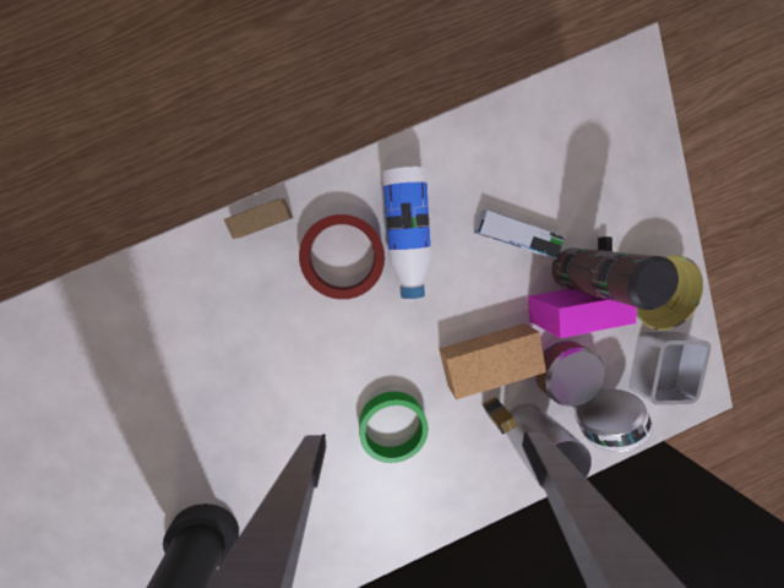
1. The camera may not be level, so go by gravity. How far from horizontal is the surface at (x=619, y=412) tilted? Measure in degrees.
About 90 degrees
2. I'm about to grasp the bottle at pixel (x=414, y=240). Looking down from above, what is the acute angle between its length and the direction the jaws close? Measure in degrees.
About 86 degrees
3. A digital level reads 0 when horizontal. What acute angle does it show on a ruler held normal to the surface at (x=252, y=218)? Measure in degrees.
About 90 degrees
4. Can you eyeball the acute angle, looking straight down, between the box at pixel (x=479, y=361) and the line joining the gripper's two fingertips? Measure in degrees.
About 14 degrees
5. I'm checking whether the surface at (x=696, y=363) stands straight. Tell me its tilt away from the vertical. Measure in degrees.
About 1 degree
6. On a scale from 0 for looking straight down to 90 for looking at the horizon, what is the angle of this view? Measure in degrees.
About 13 degrees
